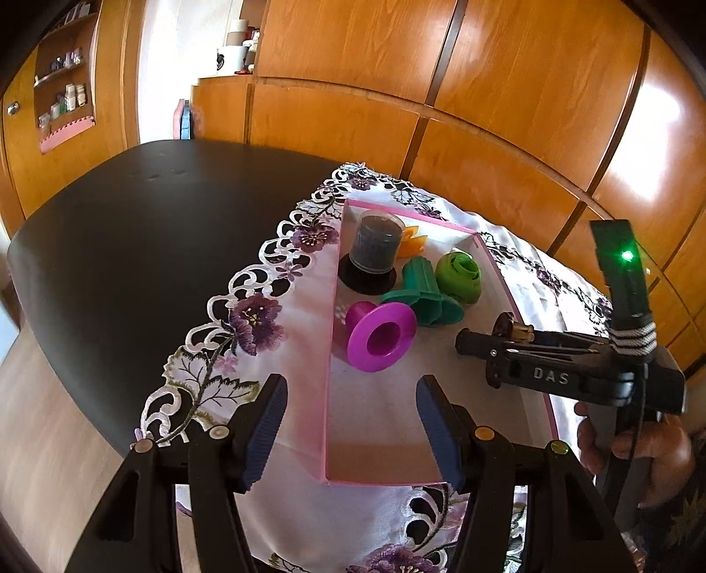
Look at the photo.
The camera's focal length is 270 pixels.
Question: What's the depth of the point at 311,411 in this frame (cm)? Format: JSON
Answer: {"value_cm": 17.8}

Question: Assess if the point at 142,292 is at a larger distance from the camera than the point at 242,216. Format: JSON
Answer: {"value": false}

Question: I'd like the distance from the camera to the point at 420,519. (in cm) Format: JSON
Answer: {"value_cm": 14.2}

Question: Depth to the point at 500,139, please. (in cm) Format: JSON
Answer: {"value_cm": 38.9}

Question: I want to know how far the point at 254,346 is from the camera. (in cm) Format: JSON
Answer: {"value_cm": 20.2}

Question: How far do you reckon the point at 382,529 is from the point at 142,292 (cm)? Format: JSON
Answer: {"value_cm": 28.9}

Question: Can you tell how far the point at 382,529 is from the camera (cm)? Format: JSON
Answer: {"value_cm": 13.4}

Question: Find the real distance, not the image one, between the point at 311,411 and the point at 242,216. (in cm) Format: JSON
Answer: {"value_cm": 26.0}

